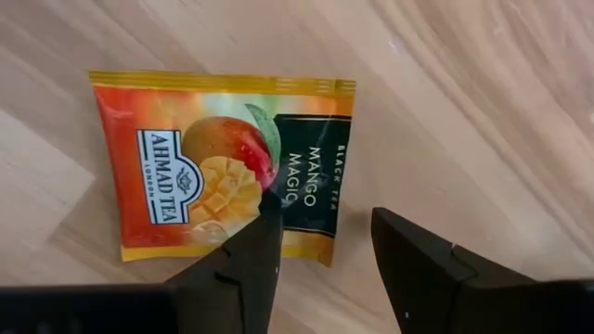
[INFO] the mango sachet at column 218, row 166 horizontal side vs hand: left
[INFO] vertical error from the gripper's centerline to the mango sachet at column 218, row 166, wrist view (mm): 22 up
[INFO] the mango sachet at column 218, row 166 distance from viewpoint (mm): 96
